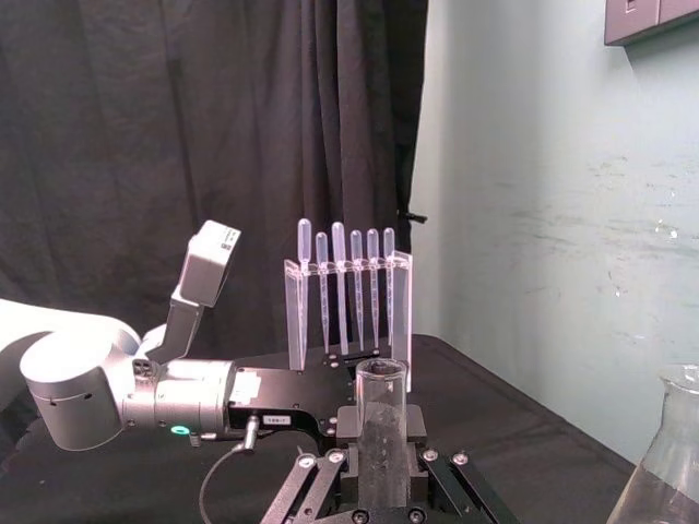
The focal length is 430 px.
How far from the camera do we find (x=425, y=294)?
4.644ft

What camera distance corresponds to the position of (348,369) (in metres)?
0.37

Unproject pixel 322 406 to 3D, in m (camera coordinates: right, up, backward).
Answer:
(-0.022, -0.109, -0.333)

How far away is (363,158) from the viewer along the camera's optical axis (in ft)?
2.81

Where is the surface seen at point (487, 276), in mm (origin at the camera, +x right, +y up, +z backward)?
(343, -27, -1080)

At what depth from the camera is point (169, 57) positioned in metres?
1.04

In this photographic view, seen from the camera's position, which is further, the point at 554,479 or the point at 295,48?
the point at 295,48

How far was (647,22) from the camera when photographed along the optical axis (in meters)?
0.61

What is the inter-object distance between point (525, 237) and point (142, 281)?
973 mm

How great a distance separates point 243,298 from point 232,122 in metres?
0.47

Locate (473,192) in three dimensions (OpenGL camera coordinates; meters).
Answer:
(0.314, 0.189, -1.101)

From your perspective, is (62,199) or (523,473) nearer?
(523,473)

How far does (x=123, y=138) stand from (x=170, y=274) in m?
0.36

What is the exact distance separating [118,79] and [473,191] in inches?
36.07

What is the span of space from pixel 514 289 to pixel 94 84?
110.7 centimetres

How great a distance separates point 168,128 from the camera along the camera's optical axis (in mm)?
1074

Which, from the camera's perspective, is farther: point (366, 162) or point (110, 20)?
point (110, 20)

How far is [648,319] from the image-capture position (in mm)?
683

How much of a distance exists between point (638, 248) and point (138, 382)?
73.2cm

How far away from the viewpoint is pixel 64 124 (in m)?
1.03

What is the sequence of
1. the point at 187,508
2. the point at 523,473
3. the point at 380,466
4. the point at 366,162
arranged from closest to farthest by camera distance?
the point at 380,466 → the point at 187,508 → the point at 523,473 → the point at 366,162

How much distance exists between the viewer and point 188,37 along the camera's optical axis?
1034 millimetres

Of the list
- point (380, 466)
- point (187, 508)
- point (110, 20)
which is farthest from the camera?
point (110, 20)
